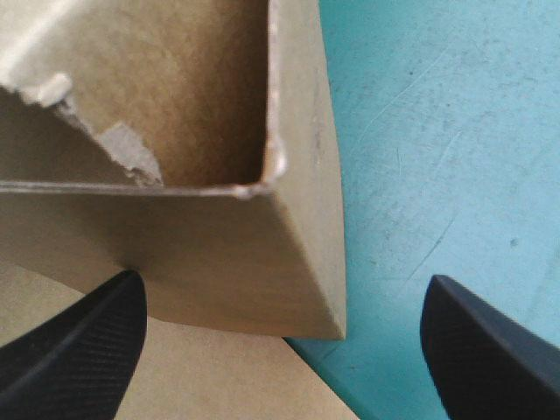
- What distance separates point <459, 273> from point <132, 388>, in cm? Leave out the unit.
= 19.3
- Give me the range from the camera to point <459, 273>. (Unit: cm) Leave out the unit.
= 23.1
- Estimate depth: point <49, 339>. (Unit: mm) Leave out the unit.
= 83
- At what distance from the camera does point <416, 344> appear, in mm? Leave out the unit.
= 225
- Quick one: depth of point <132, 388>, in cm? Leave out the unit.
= 24.9
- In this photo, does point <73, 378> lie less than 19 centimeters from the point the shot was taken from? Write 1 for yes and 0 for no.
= 1
